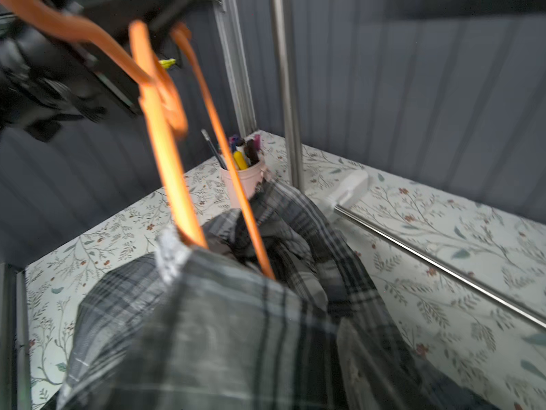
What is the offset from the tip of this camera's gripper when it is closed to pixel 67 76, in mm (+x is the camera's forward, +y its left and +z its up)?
(53, 136, 131)

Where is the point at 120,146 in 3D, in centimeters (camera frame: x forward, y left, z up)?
(57.9, 39.6, 14.1)

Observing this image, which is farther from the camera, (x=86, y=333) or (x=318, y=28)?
(x=318, y=28)

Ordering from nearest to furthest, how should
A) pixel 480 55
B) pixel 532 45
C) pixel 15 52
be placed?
pixel 15 52
pixel 532 45
pixel 480 55

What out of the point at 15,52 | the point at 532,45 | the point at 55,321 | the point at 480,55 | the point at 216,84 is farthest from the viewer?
the point at 216,84

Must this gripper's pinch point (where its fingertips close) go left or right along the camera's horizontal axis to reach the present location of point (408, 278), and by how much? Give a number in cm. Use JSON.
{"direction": "right", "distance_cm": 20.6}

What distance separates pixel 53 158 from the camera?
49.5cm

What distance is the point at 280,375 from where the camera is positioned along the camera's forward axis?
2.66 inches

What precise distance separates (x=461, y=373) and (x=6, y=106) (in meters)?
0.488

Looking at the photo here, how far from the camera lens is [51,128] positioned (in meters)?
0.198

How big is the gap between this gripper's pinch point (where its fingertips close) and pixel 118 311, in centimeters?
18.8

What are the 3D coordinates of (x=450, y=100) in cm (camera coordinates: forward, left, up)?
(39.8, -30.0, 16.4)

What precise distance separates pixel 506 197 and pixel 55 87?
2.025 feet

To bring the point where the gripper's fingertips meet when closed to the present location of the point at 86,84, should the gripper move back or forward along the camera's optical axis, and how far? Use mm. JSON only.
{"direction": "forward", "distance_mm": 57}

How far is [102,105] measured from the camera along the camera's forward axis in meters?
0.172

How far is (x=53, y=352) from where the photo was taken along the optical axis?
344mm

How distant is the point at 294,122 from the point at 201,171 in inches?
17.60

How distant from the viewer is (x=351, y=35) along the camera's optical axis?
0.451m

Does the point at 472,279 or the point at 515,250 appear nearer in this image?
the point at 472,279

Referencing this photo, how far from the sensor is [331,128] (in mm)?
598

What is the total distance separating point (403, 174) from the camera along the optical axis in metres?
0.523

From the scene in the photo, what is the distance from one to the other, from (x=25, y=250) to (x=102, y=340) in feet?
1.807

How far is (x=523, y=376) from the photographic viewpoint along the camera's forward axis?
26.3cm

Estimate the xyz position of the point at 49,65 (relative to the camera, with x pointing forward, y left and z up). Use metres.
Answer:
(0.143, 0.147, 0.086)

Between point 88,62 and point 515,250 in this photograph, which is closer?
point 88,62

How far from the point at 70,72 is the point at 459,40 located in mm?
487

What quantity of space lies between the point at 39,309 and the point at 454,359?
650 mm
